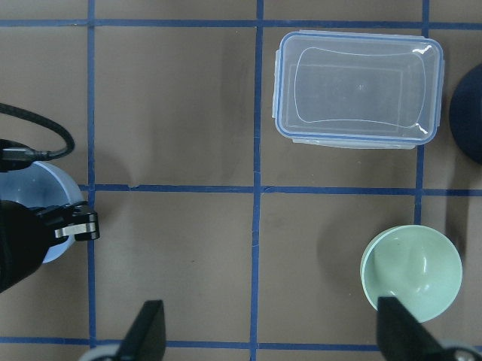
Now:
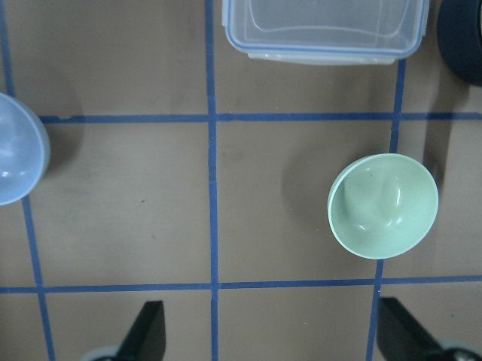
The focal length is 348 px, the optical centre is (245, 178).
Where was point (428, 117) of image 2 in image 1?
[447, 193]
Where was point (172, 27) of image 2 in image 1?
[228, 116]
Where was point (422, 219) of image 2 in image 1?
[449, 286]
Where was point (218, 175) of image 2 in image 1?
[260, 240]
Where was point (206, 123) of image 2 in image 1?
[252, 194]
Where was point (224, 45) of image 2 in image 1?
[269, 131]
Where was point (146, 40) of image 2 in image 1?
[206, 126]
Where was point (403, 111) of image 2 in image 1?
[424, 187]
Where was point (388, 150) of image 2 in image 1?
[412, 222]
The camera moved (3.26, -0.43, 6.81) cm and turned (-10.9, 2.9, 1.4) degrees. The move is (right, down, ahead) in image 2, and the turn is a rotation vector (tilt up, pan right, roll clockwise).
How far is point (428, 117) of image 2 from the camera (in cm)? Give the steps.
In image 1: (447, 193)
Lens distortion: small
With the camera's turn undone = (447, 193) rotated by (10.9, -2.9, -1.4) degrees = (426, 122)
Shift in y = 122 − 117 = 5 px, too small to triangulate
Depth ≈ 45.1 cm
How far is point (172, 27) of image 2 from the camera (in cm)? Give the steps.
In image 1: (228, 116)
Lens distortion: small
With the camera's turn undone = (228, 116) rotated by (10.9, -2.9, -1.4) degrees = (206, 45)
Shift in x = 206 − 172 = 34 px
Pixels from centre = 206 − 245 = -39 px
Depth = (focal length × move right − pixels from centre × move ahead) ÷ shift = (348 × 3.26 − (-39) × 6.81) ÷ 34 = (1134.48 − (-265.59)) ÷ 34 = 1400.07 ÷ 34 = 41.2 cm
